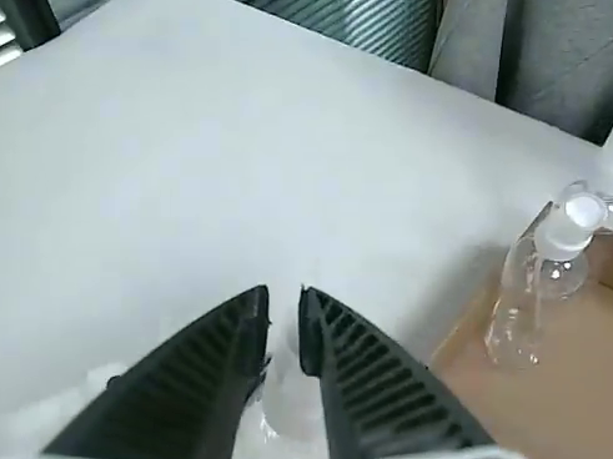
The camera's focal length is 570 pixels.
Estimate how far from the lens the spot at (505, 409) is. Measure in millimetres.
Approx. 345 mm
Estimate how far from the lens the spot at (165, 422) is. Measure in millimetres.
Approx. 89 mm
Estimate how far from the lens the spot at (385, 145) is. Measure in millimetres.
Approx. 502 mm
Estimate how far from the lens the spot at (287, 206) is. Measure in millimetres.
Approx. 464 mm
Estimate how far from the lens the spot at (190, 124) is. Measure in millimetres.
Approx. 536 mm
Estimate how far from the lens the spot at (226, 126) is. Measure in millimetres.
Approx. 530 mm
